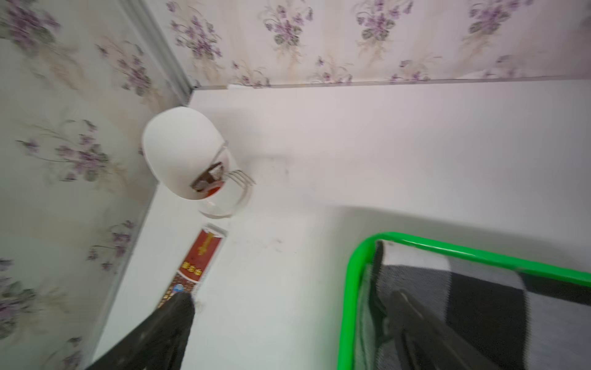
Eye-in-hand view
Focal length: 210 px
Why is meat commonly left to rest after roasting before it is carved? Resting allows the meat to retain more of its juices when it is carved.
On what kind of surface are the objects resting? The objects are resting on a plain white surface beside walls with a floral pattern.
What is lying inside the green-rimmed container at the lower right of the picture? A striped fabric item
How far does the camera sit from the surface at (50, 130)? 0.322 metres.
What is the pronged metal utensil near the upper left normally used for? It is normally used for picking up and eating food.
